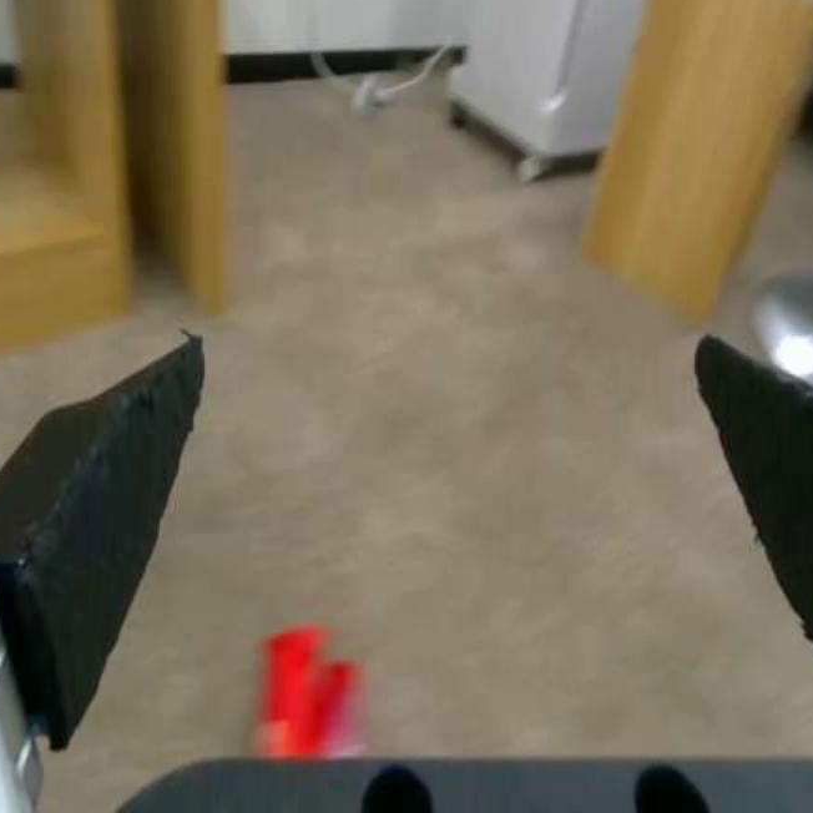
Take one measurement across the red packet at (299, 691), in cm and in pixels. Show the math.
Real size ≈ 6.9 cm
Opposite edges: (263, 690), (357, 694)
Size in the image = sqrt((357 - 263)^2 + (694 - 690)^2) = 94 px
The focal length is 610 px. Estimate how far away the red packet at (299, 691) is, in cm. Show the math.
Depth = focal length * real size / size in the image = 610 * 6.9 / 94 = 44.8 cm
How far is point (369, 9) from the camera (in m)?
1.507
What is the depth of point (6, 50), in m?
1.043
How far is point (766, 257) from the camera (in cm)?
119.6
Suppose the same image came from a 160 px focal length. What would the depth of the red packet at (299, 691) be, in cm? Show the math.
Depth = focal length * real size / size in the image = 160 * 6.9 / 94 = 11.7 cm
